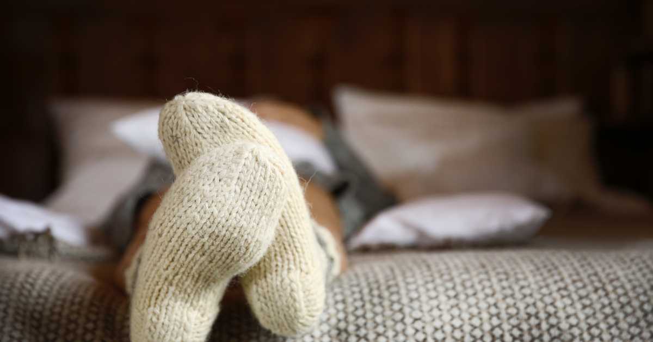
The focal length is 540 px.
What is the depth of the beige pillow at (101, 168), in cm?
129.8
